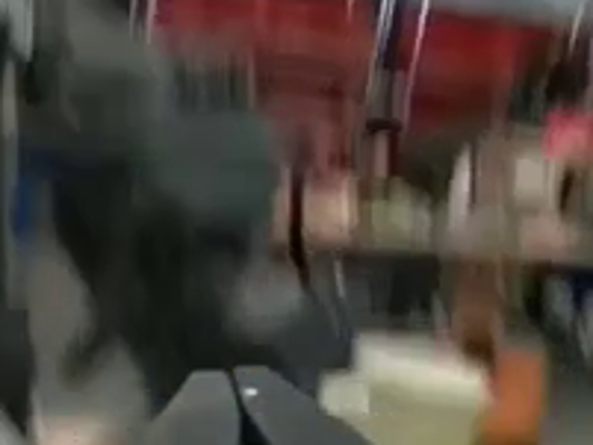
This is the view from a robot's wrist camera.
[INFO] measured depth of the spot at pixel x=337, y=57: 14 ft.
